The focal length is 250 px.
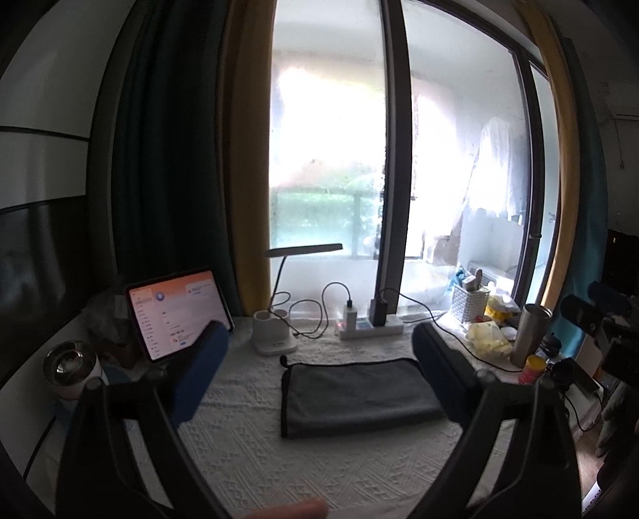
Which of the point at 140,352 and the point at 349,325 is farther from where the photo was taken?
the point at 349,325

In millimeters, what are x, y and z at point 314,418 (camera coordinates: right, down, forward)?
(-7, 264, 347)

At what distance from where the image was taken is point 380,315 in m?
0.639

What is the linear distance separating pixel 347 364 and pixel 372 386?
0.278 ft

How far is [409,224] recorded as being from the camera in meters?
0.795

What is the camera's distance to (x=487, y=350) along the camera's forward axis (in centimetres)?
46.6

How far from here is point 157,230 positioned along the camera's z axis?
0.534m

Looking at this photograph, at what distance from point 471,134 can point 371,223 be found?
56.9 centimetres

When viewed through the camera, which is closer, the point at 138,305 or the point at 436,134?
the point at 138,305

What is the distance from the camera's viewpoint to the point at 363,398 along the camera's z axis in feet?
1.334

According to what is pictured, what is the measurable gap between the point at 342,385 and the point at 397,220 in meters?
0.534

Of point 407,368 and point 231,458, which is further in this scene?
point 407,368

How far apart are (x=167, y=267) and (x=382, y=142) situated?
2.489 ft

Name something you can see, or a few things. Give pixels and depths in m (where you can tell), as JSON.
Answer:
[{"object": "white basket", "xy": [469, 302], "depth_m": 0.632}, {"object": "metal cup", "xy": [530, 333]}, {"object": "dark grey towel", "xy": [355, 394], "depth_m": 0.418}, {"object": "desk lamp", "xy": [275, 335], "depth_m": 0.580}, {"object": "white textured tablecloth", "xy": [255, 458], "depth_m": 0.268}, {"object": "lit tablet", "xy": [178, 310], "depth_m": 0.492}]

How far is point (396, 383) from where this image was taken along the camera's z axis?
1.449 feet

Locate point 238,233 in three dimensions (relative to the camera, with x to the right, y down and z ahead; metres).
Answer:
(-0.199, -0.065, 0.586)

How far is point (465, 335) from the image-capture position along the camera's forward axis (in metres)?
0.608

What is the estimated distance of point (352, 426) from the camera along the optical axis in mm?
328
